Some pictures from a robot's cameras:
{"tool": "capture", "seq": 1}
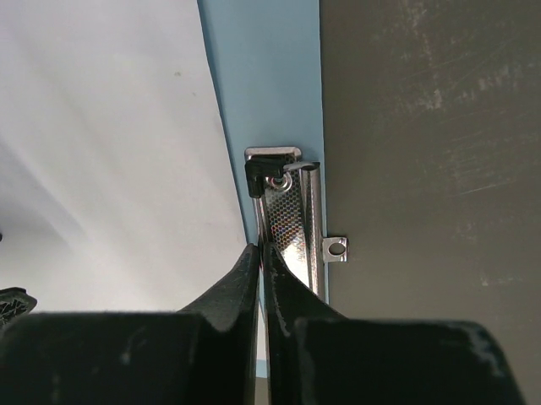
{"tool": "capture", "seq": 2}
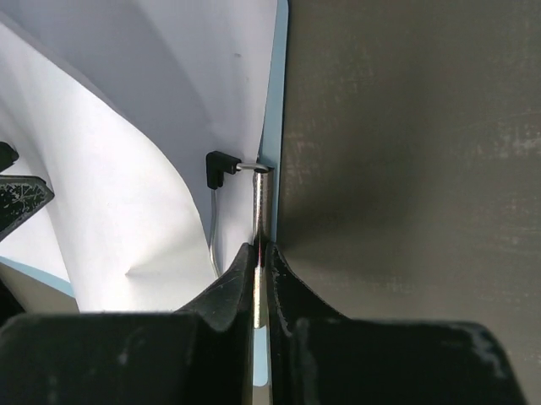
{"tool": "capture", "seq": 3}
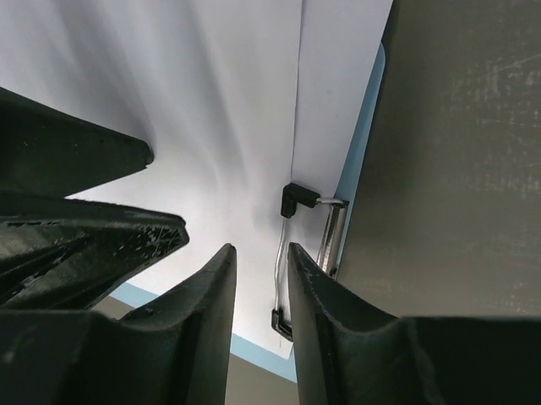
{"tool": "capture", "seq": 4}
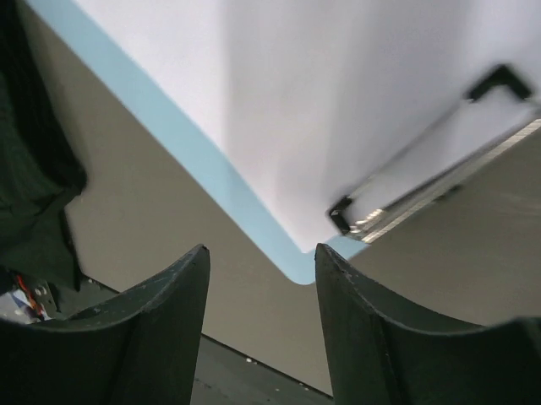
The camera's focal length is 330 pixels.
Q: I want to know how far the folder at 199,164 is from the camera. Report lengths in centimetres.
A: 21.4 cm.
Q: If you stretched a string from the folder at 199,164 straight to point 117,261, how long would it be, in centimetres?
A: 16.6 cm.
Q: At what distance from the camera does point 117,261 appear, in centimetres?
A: 31.7 cm.
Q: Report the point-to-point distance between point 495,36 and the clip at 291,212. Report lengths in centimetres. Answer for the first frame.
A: 8.8 cm.
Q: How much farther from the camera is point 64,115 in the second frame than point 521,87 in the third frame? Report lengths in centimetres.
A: 6.4 cm.
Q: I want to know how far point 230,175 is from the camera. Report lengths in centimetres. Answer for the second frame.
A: 13.7 cm.
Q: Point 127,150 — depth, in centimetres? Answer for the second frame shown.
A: 15.2 cm.
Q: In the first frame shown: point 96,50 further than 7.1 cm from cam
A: Yes.
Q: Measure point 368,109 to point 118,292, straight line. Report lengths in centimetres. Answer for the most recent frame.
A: 31.2 cm.
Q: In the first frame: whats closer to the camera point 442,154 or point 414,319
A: Point 442,154.
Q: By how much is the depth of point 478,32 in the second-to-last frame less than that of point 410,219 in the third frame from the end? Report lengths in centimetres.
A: 2.3 cm.
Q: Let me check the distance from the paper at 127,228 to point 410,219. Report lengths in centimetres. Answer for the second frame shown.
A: 14.2 cm.
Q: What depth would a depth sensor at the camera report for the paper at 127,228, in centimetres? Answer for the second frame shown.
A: 17.9 cm.
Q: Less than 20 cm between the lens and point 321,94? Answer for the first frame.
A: Yes.
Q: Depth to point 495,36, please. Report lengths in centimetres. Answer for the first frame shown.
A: 9.6 cm.
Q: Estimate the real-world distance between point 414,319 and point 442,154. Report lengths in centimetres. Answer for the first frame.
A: 8.7 cm.
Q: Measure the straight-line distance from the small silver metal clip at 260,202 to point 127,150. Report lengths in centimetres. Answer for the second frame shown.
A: 6.8 cm.
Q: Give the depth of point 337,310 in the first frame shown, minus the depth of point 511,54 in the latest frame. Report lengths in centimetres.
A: 5.0 cm.
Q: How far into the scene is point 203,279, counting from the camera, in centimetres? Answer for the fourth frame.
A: 13.1 cm.
